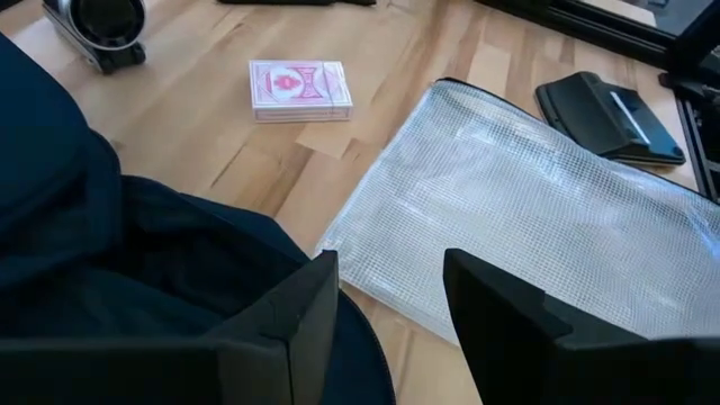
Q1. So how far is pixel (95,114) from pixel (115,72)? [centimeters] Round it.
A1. 5 centimetres.

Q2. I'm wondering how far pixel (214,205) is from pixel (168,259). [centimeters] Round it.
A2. 6 centimetres.

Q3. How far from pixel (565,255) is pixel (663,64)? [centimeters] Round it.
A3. 41 centimetres.

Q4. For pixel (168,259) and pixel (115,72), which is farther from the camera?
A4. Pixel (115,72).

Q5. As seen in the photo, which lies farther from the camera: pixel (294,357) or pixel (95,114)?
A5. Pixel (95,114).

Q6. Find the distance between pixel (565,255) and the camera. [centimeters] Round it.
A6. 31 centimetres.

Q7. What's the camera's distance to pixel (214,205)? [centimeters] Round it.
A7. 21 centimetres.

